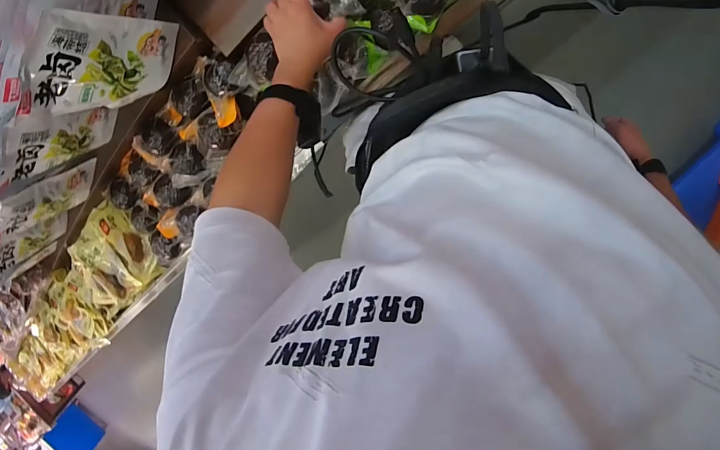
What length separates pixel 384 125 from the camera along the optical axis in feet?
1.160

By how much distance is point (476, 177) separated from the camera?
0.257 meters

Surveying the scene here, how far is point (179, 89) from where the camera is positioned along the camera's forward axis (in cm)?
66.5

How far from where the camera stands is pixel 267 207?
1.286 feet

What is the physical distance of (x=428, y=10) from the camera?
0.553m

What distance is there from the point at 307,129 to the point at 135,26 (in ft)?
1.009

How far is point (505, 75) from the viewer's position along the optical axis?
1.114 ft

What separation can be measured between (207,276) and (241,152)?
5.94 inches

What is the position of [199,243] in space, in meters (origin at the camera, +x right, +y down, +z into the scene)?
(-0.142, 0.019, 0.331)

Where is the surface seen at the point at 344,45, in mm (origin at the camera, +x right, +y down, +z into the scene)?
(-22, -282, 578)

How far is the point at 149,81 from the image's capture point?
0.552 m

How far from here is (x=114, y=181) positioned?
0.780 meters

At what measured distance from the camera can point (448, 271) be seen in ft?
0.683

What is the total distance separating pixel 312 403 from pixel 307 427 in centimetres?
1.3

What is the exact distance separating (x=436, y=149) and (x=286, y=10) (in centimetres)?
32.8

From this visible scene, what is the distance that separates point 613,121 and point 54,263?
4.710ft

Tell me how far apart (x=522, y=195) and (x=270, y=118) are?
291 mm

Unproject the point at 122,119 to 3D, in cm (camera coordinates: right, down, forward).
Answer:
(-46.0, -19.7, 64.6)
